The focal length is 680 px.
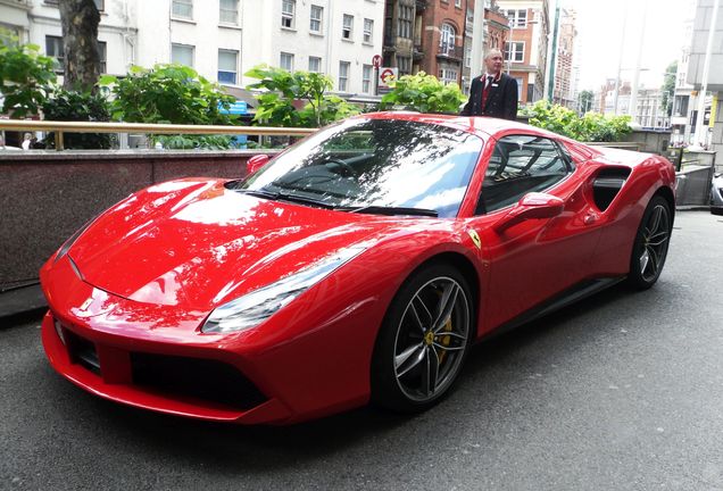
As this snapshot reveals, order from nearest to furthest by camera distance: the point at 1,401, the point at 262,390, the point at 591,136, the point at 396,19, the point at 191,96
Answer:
1. the point at 262,390
2. the point at 1,401
3. the point at 191,96
4. the point at 591,136
5. the point at 396,19

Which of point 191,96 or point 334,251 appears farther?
point 191,96

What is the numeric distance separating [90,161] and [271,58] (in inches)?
1174

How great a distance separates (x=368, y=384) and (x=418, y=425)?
388mm

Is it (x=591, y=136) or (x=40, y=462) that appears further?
(x=591, y=136)

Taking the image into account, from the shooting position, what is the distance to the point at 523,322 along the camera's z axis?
3.72m

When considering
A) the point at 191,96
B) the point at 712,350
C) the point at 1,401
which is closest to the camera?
the point at 1,401

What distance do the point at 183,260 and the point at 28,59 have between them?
3.52 m

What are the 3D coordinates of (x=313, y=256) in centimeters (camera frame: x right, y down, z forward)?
(-19, 4, 270)

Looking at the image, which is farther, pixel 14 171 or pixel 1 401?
pixel 14 171

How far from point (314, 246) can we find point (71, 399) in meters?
1.30

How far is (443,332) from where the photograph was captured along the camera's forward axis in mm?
3080

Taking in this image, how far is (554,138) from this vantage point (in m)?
4.39

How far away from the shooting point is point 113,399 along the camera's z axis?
2.46 meters

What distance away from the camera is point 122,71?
27.8m

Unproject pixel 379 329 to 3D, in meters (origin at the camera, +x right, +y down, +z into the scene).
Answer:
(0.07, 0.33, 2.68)

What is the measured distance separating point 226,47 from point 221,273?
31.2 metres

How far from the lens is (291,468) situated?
99.3 inches

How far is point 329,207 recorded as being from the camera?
328 cm

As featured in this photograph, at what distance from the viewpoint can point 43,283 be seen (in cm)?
302

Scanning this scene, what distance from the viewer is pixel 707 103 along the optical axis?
227 feet

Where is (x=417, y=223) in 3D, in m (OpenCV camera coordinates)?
(0.25, -0.10, 3.07)

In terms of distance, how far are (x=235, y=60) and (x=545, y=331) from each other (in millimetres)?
30818
